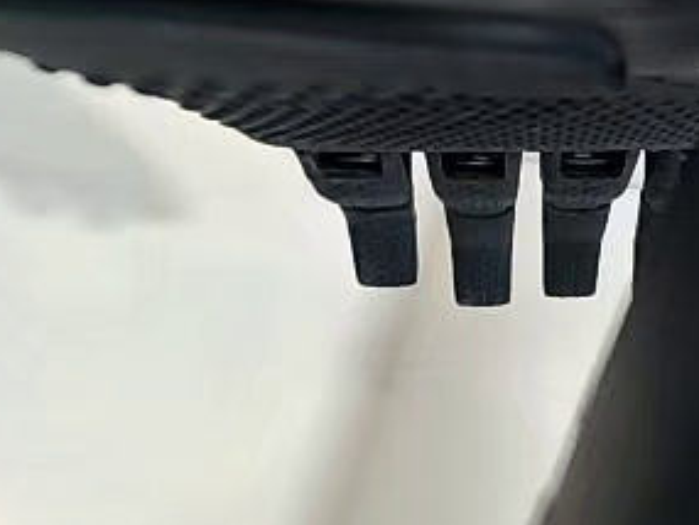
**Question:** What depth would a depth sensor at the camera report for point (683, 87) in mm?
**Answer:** 68

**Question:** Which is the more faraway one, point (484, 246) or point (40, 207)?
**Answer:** point (40, 207)

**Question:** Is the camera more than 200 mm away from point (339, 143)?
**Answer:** No.

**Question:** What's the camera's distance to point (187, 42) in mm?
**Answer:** 67

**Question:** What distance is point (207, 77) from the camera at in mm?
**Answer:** 75

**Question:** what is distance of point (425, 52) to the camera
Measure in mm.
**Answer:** 63

